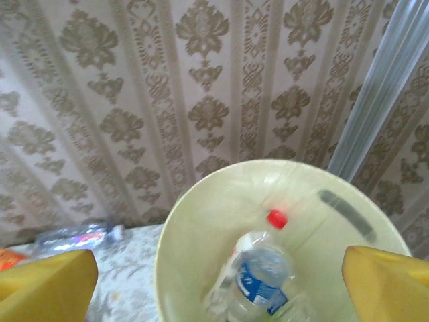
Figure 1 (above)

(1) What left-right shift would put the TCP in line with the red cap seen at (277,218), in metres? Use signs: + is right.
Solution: +0.099
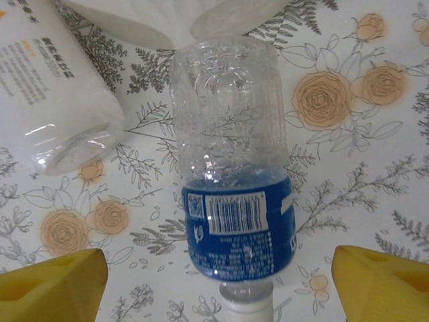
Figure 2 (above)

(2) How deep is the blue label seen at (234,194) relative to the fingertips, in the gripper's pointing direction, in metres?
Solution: 0.036
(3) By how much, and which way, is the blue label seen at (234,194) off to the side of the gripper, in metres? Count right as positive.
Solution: +0.008
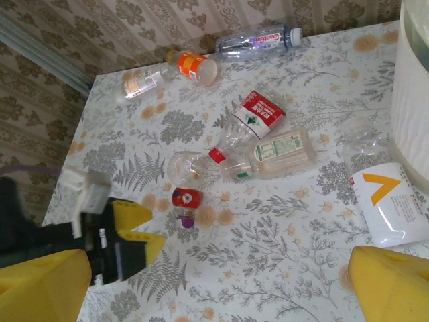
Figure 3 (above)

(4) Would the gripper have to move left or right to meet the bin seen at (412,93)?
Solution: right
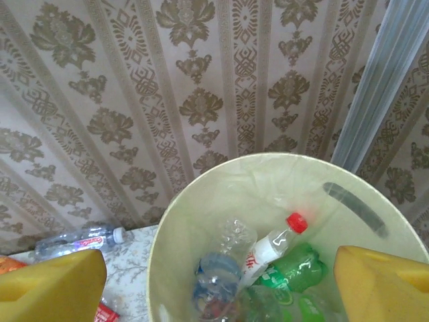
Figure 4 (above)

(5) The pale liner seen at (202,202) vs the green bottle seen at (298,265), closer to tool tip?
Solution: pale liner
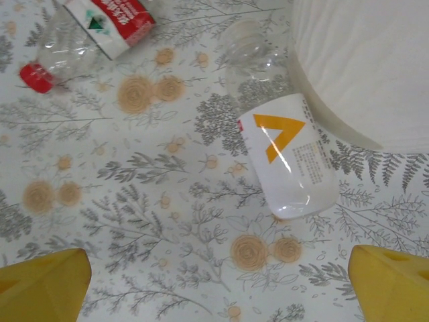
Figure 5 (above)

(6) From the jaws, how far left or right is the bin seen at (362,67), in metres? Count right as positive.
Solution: +0.074
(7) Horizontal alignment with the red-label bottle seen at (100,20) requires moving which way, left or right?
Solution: left
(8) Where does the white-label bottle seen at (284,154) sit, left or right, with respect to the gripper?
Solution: right
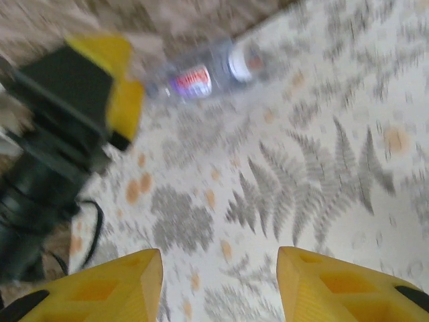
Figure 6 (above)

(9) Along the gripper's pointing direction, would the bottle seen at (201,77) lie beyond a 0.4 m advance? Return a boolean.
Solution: false
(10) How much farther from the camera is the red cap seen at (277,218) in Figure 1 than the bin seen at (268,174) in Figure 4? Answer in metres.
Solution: 0.072
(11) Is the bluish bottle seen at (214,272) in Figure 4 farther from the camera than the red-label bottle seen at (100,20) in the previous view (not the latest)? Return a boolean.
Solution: true
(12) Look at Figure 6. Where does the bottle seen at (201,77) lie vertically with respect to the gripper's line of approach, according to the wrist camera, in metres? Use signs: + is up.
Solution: +0.035
